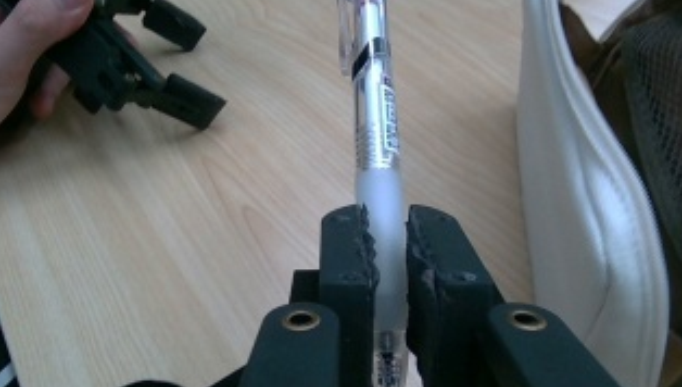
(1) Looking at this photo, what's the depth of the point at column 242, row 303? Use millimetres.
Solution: ~224 millimetres
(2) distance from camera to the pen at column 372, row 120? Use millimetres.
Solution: ~109 millimetres
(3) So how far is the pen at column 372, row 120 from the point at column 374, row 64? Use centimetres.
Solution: ~2.0 centimetres
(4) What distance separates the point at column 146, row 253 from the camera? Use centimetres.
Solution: ~24.4 centimetres
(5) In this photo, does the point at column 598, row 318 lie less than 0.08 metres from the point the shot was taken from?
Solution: no
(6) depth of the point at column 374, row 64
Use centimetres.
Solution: ~12.1 centimetres
